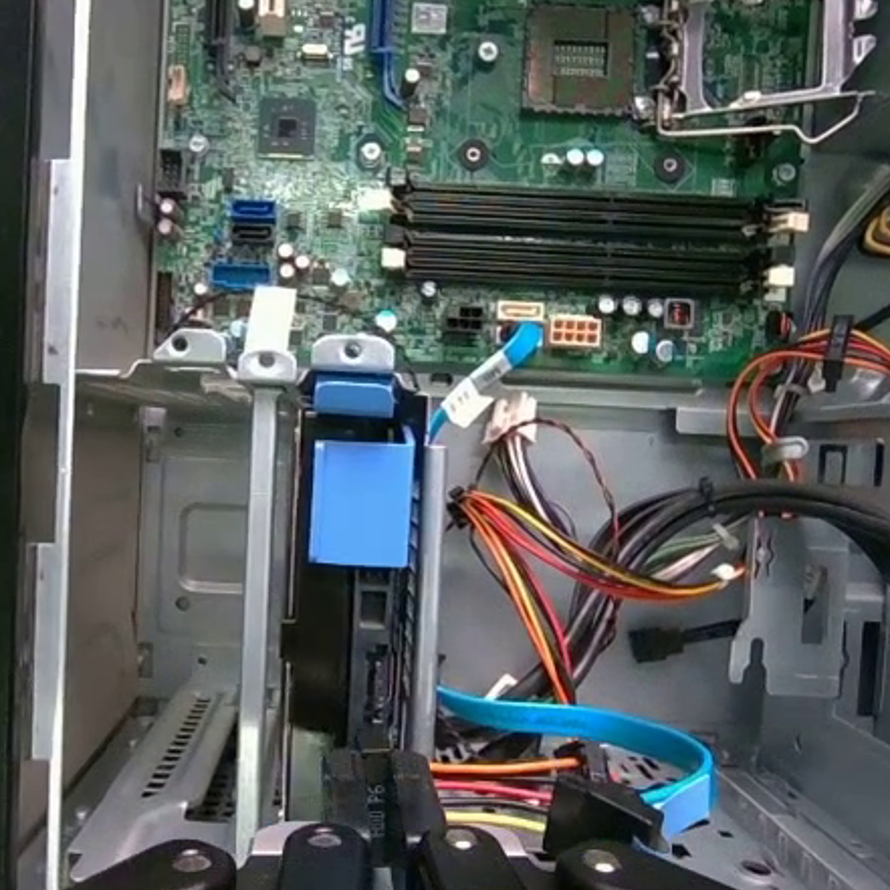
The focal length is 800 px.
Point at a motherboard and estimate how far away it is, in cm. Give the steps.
Location: (424, 154)
Edge pixels: (161, 164), (798, 184)
Size in pixels = sqrt((798 - 161)^2 + (184 - 164)^2) = 637 px
Actual size ≈ 24.0 cm
Depth = focal length * actual size / size in pixels = 800 * 24.0 / 637 = 30.1 cm
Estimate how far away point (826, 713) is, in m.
0.27
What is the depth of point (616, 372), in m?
0.31
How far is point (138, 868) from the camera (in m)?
0.10
